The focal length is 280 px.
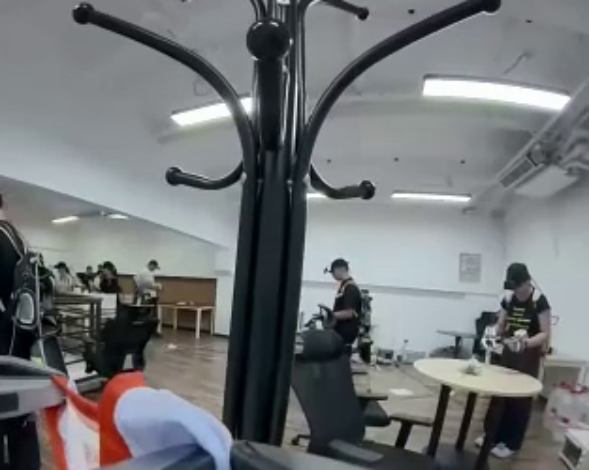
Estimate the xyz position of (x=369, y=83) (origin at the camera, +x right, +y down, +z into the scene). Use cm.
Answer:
(87.7, -171.3, 324.7)

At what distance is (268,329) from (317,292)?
222.61 inches

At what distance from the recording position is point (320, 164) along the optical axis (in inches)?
198.15

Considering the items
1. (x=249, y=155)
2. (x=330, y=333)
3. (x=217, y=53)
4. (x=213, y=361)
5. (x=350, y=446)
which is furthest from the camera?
(x=213, y=361)

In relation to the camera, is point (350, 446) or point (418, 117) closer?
point (350, 446)

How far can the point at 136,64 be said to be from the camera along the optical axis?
2693 mm

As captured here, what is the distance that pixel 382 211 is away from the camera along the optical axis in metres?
5.746

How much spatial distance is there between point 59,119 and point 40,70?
1.917ft

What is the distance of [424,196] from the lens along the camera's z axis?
14.599 feet

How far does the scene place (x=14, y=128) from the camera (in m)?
1.962

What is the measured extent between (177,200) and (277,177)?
470.9 centimetres

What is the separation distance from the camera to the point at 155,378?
2.885m

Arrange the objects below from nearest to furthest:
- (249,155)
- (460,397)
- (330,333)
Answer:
(249,155)
(330,333)
(460,397)

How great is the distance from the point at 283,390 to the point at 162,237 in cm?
612.8

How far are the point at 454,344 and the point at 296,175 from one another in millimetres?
6006

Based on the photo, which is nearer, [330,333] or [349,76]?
[349,76]

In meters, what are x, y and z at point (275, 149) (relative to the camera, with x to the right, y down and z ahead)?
(-0.014, -0.070, 0.238)

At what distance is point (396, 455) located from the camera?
1.146m

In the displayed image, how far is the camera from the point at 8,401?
0.134 meters

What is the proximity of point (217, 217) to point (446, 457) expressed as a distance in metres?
5.241

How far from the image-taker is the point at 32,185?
214.4cm

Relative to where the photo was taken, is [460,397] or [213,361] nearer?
[460,397]

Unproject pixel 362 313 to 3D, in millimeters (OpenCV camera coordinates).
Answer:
(768, 835, 3114)
